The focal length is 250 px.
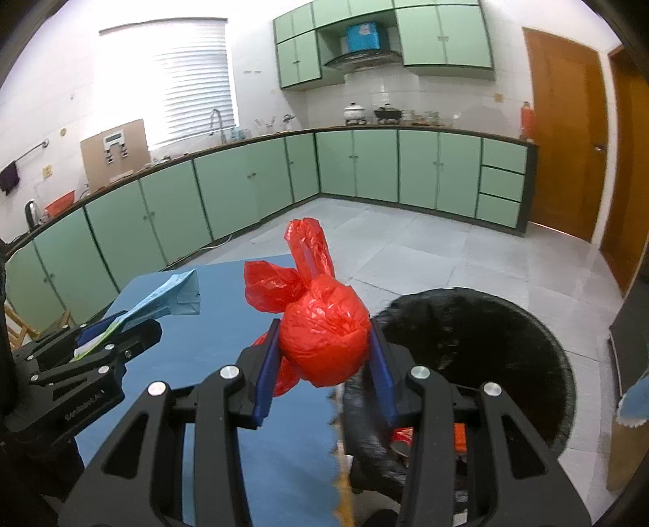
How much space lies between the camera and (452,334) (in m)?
0.371

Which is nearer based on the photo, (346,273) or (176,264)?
(346,273)

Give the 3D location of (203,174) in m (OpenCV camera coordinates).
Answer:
(-0.884, -0.664, 1.560)

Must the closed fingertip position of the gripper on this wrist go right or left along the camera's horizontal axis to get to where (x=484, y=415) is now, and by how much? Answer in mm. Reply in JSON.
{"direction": "right", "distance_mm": 46}

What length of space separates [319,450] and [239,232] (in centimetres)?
205.3

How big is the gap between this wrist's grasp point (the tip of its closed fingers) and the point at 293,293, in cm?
3.0

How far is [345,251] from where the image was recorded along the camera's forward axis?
1587 mm

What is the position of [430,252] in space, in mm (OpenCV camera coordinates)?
(663, -85, 1475)

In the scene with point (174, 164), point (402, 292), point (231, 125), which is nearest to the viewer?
point (402, 292)

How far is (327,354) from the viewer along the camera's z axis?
3.84 inches

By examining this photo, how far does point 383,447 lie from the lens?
18.8 cm

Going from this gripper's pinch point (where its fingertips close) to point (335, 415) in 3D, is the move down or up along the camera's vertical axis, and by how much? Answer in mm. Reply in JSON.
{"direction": "down", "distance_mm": 132}

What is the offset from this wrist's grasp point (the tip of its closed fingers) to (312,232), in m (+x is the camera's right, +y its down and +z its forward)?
(-0.010, -0.056, 0.021)

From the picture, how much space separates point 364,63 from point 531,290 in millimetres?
2388

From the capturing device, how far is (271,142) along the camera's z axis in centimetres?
192.9

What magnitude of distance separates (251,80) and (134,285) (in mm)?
2508

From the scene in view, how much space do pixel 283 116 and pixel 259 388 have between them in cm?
300.4

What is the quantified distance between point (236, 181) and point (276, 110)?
1.235 m

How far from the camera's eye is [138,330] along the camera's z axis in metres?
0.139

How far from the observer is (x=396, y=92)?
1994mm

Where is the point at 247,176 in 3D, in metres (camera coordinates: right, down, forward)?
(-0.638, -0.727, 1.856)

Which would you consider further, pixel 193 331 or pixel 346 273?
pixel 346 273

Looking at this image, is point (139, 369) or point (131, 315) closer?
point (131, 315)

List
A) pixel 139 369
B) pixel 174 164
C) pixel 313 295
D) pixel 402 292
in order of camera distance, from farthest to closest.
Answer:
pixel 174 164, pixel 402 292, pixel 139 369, pixel 313 295

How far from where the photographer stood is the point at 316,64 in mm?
1905

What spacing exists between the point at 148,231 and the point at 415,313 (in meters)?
1.690

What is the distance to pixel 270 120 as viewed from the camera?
236.4cm
